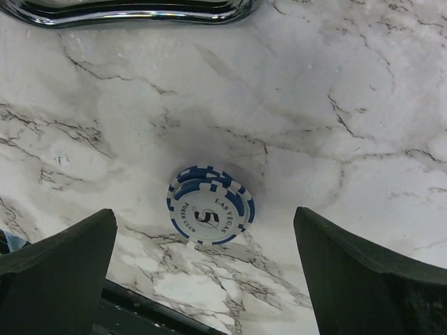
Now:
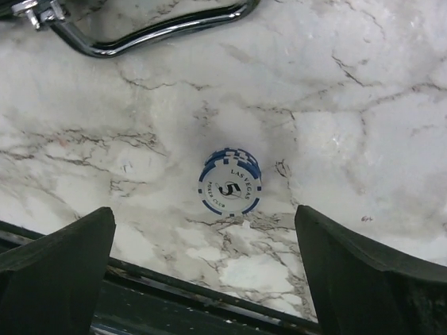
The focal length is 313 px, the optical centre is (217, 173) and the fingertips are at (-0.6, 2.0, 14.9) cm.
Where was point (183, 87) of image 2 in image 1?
[142, 86]
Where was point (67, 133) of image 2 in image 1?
out of view
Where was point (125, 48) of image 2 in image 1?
[71, 21]
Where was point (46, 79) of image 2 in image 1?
out of view
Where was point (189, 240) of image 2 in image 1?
[126, 247]
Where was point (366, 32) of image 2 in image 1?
[374, 77]
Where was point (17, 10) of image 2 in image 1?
out of view
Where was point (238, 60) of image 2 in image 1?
[215, 71]
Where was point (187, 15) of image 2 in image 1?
[162, 0]
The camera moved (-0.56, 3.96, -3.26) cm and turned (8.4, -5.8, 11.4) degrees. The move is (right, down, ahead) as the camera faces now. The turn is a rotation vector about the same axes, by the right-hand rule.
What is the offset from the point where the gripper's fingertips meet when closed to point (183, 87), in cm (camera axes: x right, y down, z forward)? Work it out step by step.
Same point in image 1: (142, 86)
Lens distortion: small
Without the rotation = (142, 86) rotated by (-8.4, 5.8, -11.4) degrees = (166, 147)
Parallax in y = 147 - 87 = 60 px
Pixels from centre = 147 - 173 = -26 px
Depth = (focal length * move down - pixels from centre * move ahead) / parallax = (313 * 3.96 - (-26) * (-3.26)) / 60 = (1239.48 - 84.76) / 60 = 1154.72 / 60 = 19.2 cm
Right of the camera = (x - centre x) * depth / focal length = (183 - 217) * 19.2 / 313 = -2.1 cm
Down from the camera = (y - centre y) * depth / focal length = (87 - 173) * 19.2 / 313 = -5.3 cm
From the fingertips = (right, down, depth) - fingertips = (-2.1, -5.3, 19.2) - (-0.6, 2.0, 14.9) = (-1.5, -7.3, 4.3) cm
Would closing now pinch that exact spot? no
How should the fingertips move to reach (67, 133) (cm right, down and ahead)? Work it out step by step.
Same point in image 1: out of view, so can't triangulate
Estimated depth: about 21.6 cm
Right of the camera = (x - centre x) * depth / focal length = (67 - 217) * 21.6 / 313 = -10.4 cm
Down from the camera = (y - centre y) * depth / focal length = (133 - 173) * 21.6 / 313 = -2.8 cm
From the fingertips = (right, down, depth) - fingertips = (-10.4, -2.8, 21.6) - (-0.6, 2.0, 14.9) = (-9.8, -4.8, 6.7) cm
Would closing now pinch that exact spot? no
